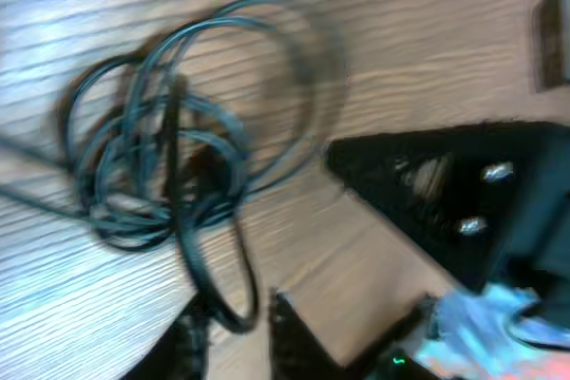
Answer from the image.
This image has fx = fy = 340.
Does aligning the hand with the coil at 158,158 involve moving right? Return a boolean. False
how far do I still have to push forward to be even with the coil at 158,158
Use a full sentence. Along where the gripper points, the separation between its tips and the coil at 158,158 is 11 cm.
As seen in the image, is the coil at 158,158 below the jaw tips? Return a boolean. False.
